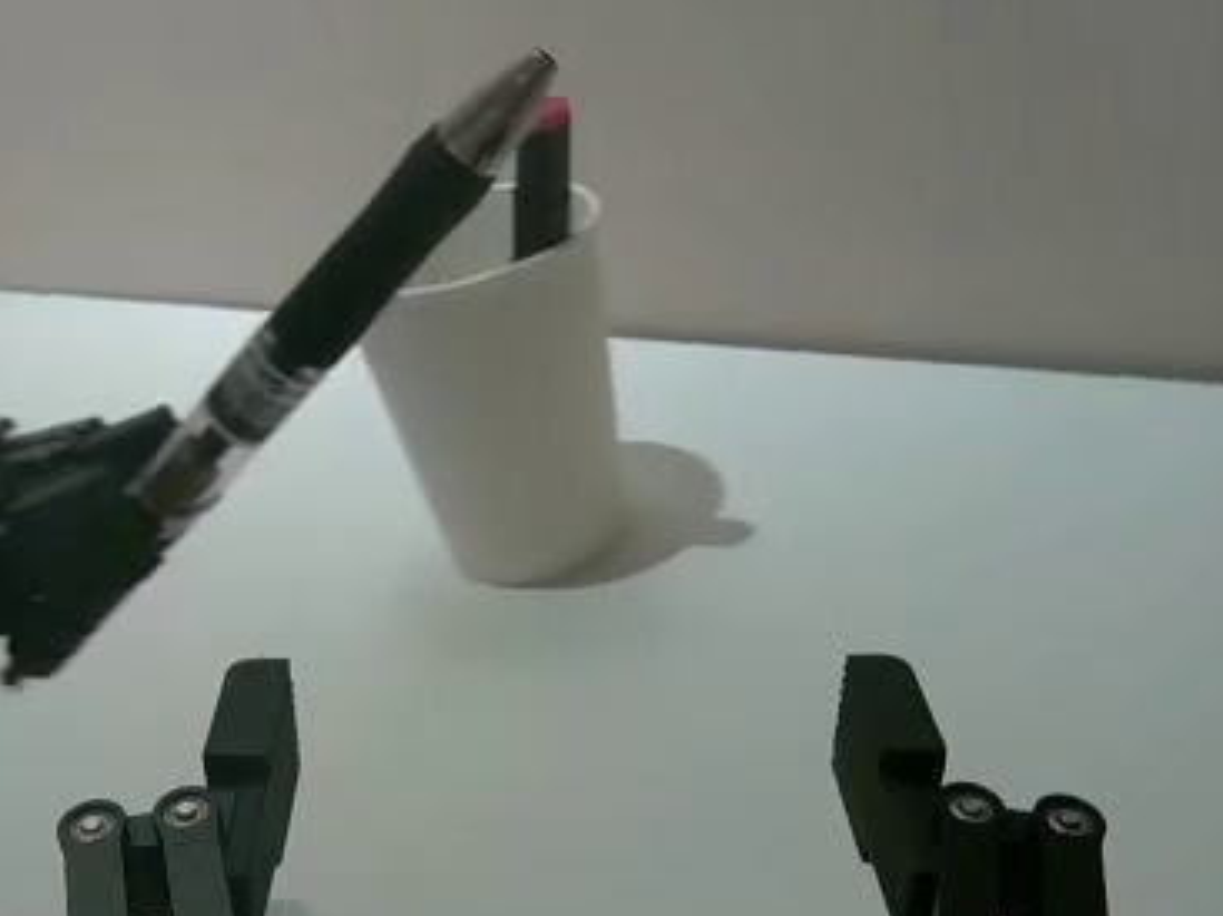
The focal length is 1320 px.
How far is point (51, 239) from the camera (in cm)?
84.8
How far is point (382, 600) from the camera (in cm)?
44.6
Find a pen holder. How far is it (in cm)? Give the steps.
Pixel: (489, 359)
Endpoints: (386, 395), (609, 376)
Apparent size = sqrt((609 - 386)^2 + (395 - 376)^2) = 224 px
Real size ≈ 6.8 cm
Depth = focal length * real size / apparent size = 1320 * 6.8 / 224 = 40.1 cm
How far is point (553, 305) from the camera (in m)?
0.378
